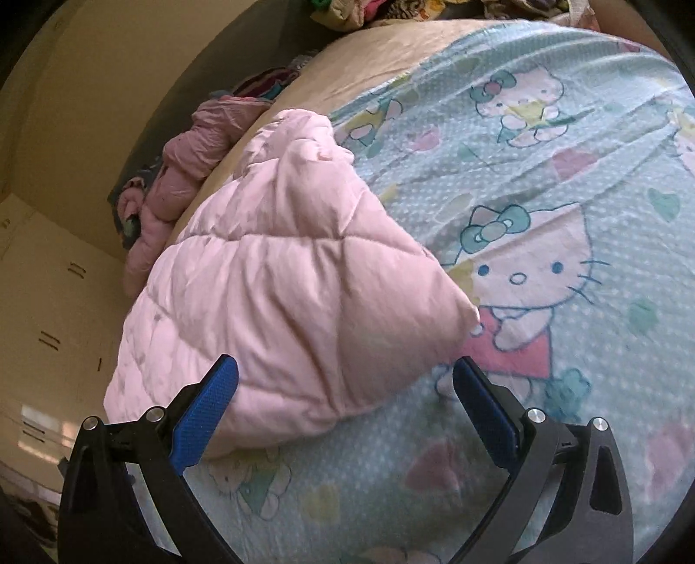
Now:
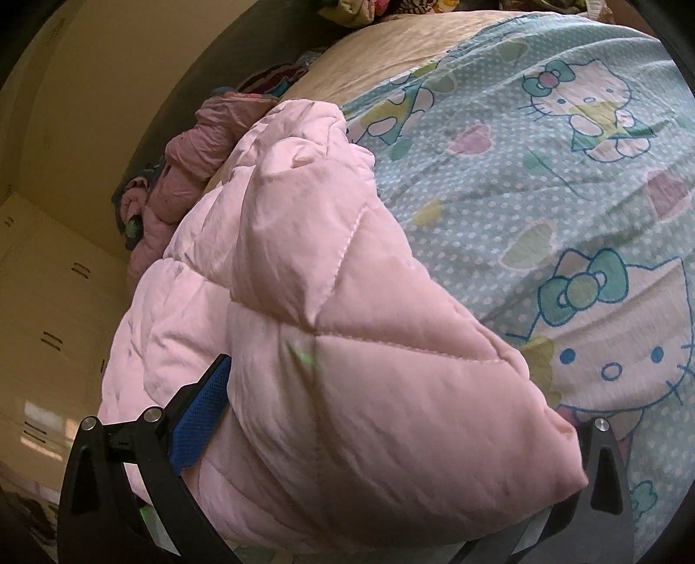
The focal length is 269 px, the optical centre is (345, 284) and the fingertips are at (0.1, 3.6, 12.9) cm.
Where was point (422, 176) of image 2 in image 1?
[388, 169]
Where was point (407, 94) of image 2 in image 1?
[381, 105]
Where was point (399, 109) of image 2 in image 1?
[375, 117]
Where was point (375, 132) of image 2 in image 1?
[355, 136]
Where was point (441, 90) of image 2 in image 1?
[407, 101]
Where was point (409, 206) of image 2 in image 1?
[377, 190]
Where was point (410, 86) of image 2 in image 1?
[383, 99]
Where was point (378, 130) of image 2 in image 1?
[358, 135]
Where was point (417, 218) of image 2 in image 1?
[381, 197]
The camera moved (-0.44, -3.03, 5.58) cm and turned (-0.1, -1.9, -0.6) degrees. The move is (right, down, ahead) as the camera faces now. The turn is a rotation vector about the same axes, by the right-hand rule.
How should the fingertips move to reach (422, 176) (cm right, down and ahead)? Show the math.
In image 1: (388, 169)
Lens distortion: too large to triangulate
Estimated depth ≈ 15.3 cm
Right of the camera ≈ 4.8 cm
Down from the camera ≈ -6.7 cm
From the fingertips = (right, down, depth) − fingertips = (4.8, -6.7, 15.3) − (0.1, 3.6, 12.9) = (4.7, -10.3, 2.4) cm
If I closed now, would that point be between the fingertips? no
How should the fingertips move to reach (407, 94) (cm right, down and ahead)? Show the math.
In image 1: (381, 105)
Lens distortion: too large to triangulate
Estimated depth ≈ 18.8 cm
Right of the camera ≈ 5.4 cm
Down from the camera ≈ -16.7 cm
From the fingertips = (right, down, depth) − fingertips = (5.4, -16.7, 18.8) − (0.1, 3.6, 12.9) = (5.3, -20.3, 5.9) cm
If I closed now, would that point be between the fingertips? no
